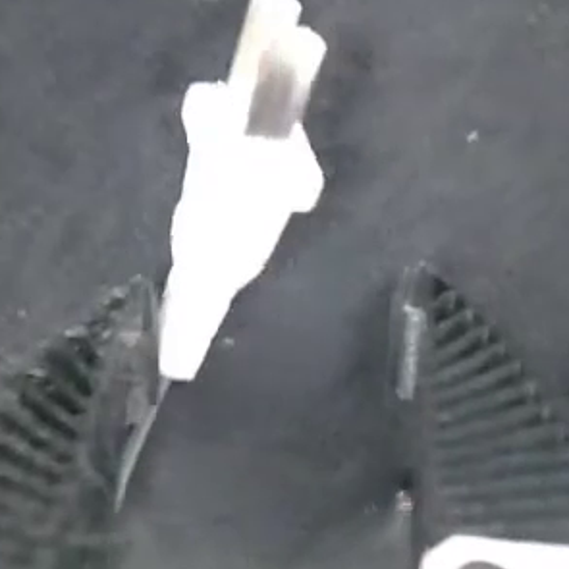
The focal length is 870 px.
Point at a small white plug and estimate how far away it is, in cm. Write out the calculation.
Pixel: (251, 174)
Opposite edges: (184, 181), (319, 194)
Span in the image = sqrt((319 - 184)**2 + (194 - 181)**2) = 136 px
Real span ~ 1.8 cm
Depth = focal length * real span / span in the image = 870 * 1.8 / 136 = 11.5 cm
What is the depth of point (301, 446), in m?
0.135
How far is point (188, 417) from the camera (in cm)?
13.1
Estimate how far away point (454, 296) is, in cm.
11.8
